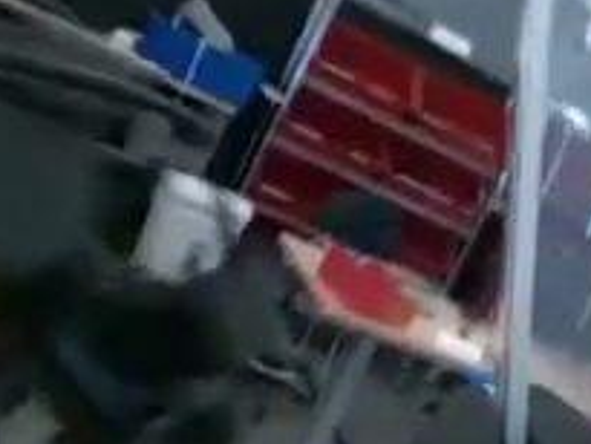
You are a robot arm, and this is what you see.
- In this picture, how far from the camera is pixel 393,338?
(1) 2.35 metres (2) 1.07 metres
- 1
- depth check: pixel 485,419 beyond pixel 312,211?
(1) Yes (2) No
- 2
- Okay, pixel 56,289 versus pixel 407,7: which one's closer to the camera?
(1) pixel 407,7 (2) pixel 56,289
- 2
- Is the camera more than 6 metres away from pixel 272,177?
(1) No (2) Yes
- 1
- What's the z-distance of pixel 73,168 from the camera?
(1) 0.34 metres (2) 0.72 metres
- 1
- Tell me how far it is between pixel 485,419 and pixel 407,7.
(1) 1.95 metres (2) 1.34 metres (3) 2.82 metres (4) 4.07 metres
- 4
